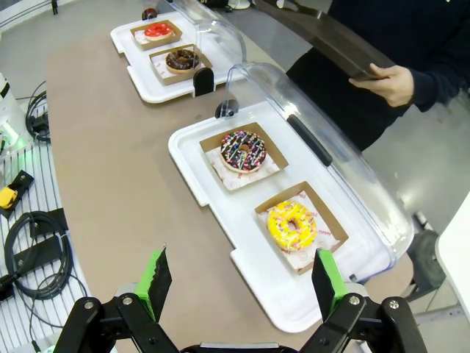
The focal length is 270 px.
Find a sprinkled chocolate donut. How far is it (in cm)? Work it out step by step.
Location: (244, 150)
Endpoints: (221, 151), (266, 151)
Size in pixels = 266 − 221 = 45 px
Physical size ≈ 9.0 cm
Depth = focal length × physical size / size in pixels = 270 × 9.0 / 45 = 54.0 cm
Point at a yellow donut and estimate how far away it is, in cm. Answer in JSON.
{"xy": [291, 239], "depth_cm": 44.1}
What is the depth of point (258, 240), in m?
0.468
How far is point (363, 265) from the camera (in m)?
0.452
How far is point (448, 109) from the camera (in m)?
2.440
